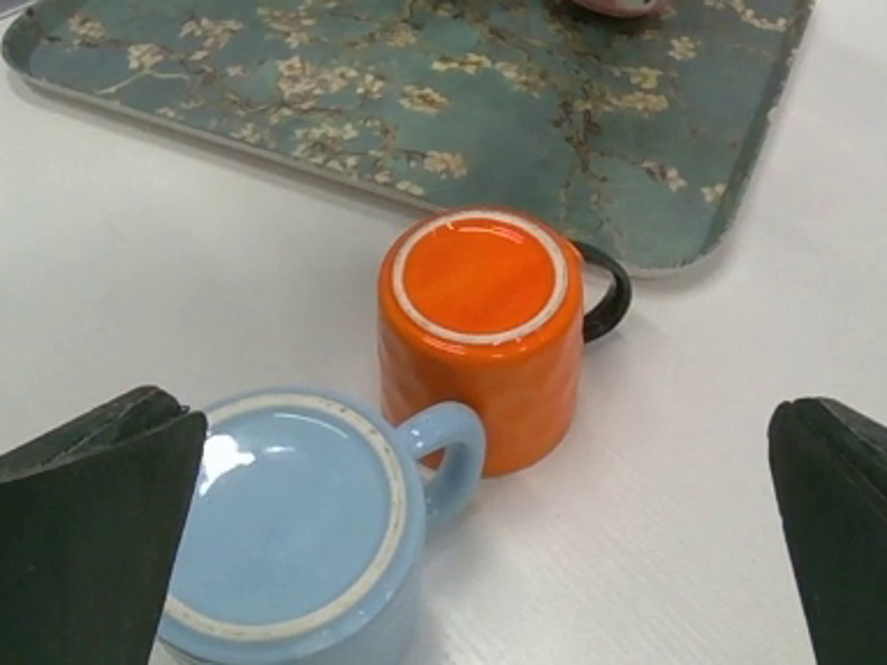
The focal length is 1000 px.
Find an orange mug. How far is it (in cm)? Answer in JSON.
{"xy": [482, 323], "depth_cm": 38.1}
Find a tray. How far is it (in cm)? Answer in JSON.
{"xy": [279, 45], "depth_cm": 61.1}
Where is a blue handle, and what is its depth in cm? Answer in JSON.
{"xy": [443, 427], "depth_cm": 36.8}
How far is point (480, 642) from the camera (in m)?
0.387
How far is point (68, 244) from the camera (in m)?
0.513
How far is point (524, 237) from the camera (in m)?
0.408
